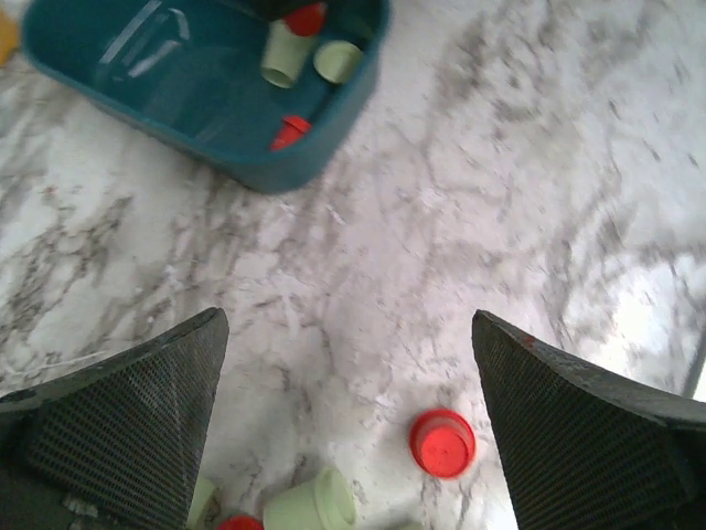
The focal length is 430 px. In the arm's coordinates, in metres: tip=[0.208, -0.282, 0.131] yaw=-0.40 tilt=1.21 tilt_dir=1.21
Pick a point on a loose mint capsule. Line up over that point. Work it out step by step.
Loose mint capsule: at (313, 505)
Where the gripper would land: (361, 360)
Gap right in the picture: about -0.022 m
Gap up in the picture: about -0.076 m
Picture right, in the arm's axes = (cos(yaw), sin(yaw)) = (cos(-0.40), sin(-0.40)) = (0.921, -0.389)
Picture up, in the arm's axes = (-sin(yaw), cos(yaw)) = (0.389, 0.921)
Move = gap right * picture right + gap up * picture up = -0.022 * (0.921, -0.389) + (-0.076) * (0.389, 0.921) = (-0.050, -0.061) m
New position = tip + move = (0.208, -0.282) + (-0.050, -0.061) = (0.158, -0.343) m
Distance to move = sqrt((-0.050)^2 + (-0.061)^2) = 0.079 m
Lined up before the move (within 0.02 m)? 0.079 >= 0.02, so no
